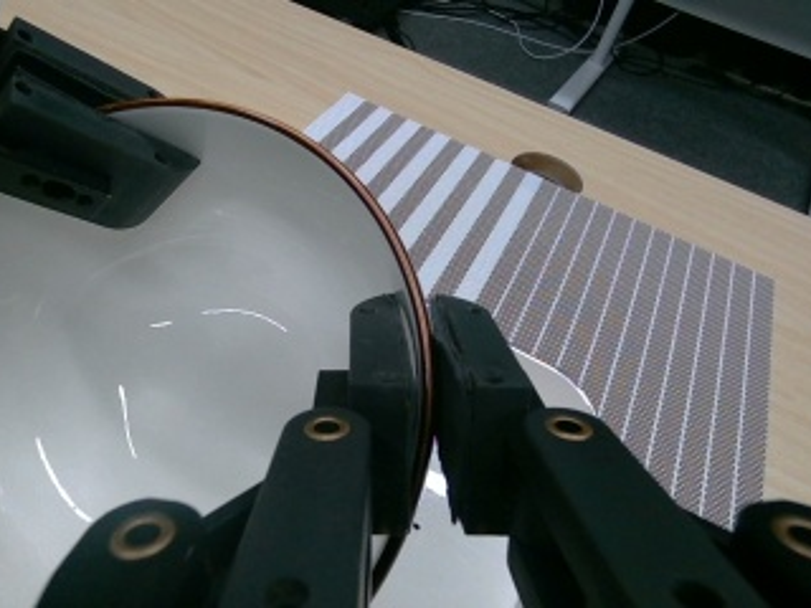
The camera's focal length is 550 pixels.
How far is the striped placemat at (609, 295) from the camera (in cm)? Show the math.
Actual span ≈ 28.9 cm
Edge pixels: (387, 110), (765, 425)
Span in pixels = √((765 - 387)² + (425 - 110)²) = 492 px
Depth = focal length × actual span / span in pixels = 550 × 28.9 / 492 = 32.3 cm
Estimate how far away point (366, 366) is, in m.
0.077
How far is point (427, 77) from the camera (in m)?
0.423
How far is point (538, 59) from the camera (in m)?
1.788
